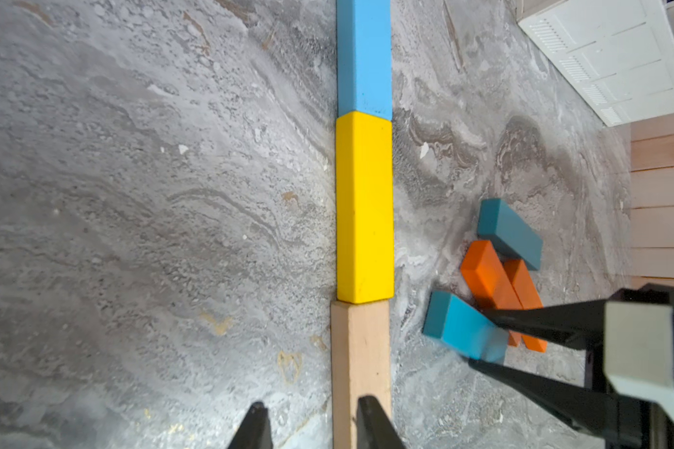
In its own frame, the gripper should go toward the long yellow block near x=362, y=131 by 24 millimetres to the right and 54 millimetres up.
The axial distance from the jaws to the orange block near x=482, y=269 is 136 millimetres.
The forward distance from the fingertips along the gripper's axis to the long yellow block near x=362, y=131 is 103 millimetres.
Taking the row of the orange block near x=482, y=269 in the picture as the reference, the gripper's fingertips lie below it.
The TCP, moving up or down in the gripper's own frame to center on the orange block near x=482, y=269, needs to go 45 millimetres down.
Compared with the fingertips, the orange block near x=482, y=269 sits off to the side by 122 millimetres to the right.
